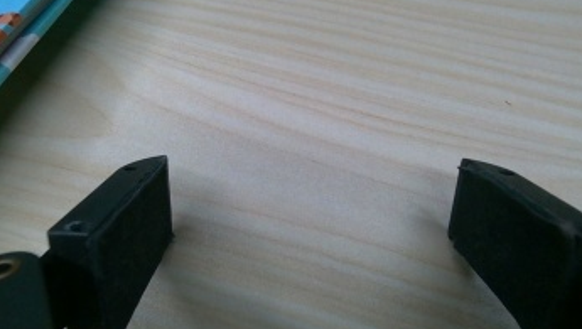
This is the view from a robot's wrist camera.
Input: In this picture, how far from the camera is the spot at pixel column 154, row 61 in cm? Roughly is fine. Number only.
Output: 13
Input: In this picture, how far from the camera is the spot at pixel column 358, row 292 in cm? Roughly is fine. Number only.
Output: 10
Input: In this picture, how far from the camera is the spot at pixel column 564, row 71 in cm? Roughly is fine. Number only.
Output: 13
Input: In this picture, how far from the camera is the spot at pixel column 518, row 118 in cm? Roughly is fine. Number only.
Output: 12
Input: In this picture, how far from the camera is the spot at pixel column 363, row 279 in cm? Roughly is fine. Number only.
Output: 10
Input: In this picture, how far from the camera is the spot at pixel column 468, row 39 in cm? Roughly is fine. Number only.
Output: 14
